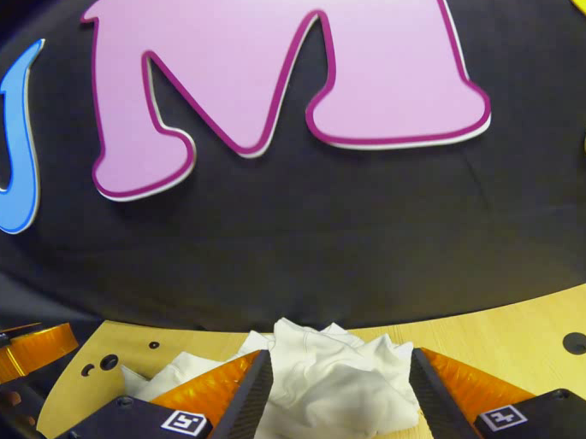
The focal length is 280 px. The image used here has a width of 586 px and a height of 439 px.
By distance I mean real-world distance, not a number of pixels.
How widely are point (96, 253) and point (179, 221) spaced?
0.190 m

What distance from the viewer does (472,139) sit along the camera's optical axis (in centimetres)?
20.2

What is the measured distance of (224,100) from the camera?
20.1 centimetres

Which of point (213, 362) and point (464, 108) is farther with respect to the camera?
point (213, 362)

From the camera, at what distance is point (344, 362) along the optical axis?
338 mm

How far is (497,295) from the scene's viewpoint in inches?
13.11

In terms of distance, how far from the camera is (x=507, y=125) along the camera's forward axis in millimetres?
188

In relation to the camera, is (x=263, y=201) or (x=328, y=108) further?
(x=263, y=201)

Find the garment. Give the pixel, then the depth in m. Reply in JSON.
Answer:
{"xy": [317, 392], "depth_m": 0.278}

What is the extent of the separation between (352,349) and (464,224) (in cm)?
26.0

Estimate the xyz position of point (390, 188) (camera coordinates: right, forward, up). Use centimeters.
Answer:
(9.0, 24.3, 3.4)

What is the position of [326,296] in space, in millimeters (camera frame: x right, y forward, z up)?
(44, 356, -119)

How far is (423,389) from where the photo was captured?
0.094 meters

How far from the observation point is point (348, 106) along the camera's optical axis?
0.651 ft

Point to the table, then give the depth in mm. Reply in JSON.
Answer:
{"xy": [535, 349], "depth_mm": 243}

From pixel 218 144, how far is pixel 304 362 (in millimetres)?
350

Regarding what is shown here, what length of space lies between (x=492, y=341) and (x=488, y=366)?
5.5 centimetres

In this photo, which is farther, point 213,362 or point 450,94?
point 213,362

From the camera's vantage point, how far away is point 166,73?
0.607 ft
